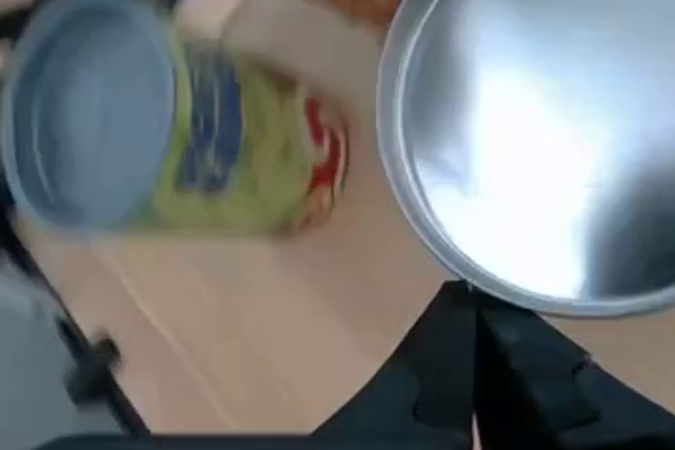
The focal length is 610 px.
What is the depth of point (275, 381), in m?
0.401
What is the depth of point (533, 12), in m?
0.102
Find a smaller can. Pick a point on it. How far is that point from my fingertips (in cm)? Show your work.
Where the fingertips would meet: pixel (475, 302), depth ≈ 10.9 cm
Smaller can: pixel (164, 136), depth ≈ 14.9 cm
Ahead = object depth - fingertip depth = 14.9 - 10.9 = 4.0 cm
Right of the fingertips ≈ -7.2 cm
Down from the fingertips ≈ -3.4 cm
Distance = sqrt(ahead^2 + right^2 + down^2) = sqrt(4.0^2 + (-7.2)^2 + (-3.4)^2) = 8.9 cm
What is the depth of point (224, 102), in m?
0.162
